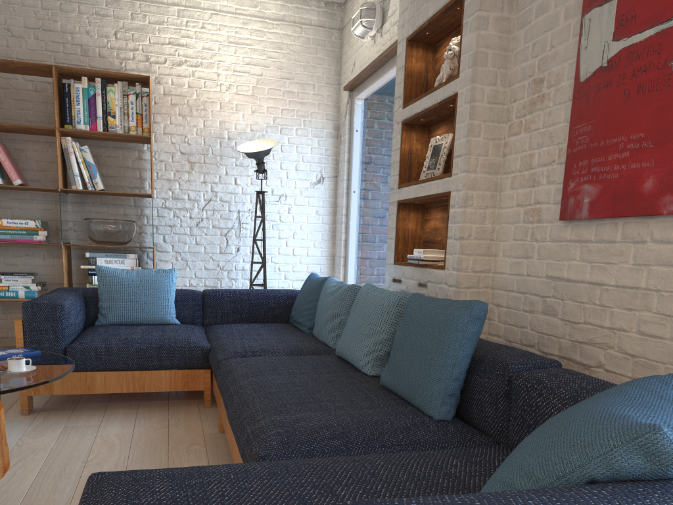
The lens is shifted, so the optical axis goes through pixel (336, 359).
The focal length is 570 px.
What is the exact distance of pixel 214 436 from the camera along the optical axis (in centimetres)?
295

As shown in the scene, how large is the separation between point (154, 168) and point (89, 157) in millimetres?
569

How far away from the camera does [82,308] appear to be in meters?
3.66

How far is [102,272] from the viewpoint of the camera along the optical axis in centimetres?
379

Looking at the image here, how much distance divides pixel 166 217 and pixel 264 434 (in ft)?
11.8

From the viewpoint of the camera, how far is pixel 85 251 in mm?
4745

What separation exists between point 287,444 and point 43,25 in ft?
14.4

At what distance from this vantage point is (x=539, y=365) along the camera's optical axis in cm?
185

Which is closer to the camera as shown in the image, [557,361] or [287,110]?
[557,361]

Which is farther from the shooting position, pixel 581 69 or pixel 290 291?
pixel 290 291

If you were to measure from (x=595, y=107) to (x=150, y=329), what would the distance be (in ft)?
9.11

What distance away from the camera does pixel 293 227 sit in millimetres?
5174

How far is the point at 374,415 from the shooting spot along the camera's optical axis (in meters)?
1.92

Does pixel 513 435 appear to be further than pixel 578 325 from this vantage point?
No

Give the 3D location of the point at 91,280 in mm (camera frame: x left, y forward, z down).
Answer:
(1929, 4503, -620)

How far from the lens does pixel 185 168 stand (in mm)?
4830

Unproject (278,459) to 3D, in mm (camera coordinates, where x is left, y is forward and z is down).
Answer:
(167, 1660, 291)

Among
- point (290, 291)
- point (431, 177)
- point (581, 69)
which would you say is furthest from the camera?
point (290, 291)

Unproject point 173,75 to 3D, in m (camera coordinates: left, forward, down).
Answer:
(1.33, 4.67, -2.31)

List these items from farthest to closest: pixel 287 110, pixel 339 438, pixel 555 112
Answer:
pixel 287 110 > pixel 555 112 > pixel 339 438

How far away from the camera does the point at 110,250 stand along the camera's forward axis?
15.7 ft

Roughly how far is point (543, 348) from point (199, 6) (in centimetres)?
411

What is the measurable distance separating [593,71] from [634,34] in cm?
19
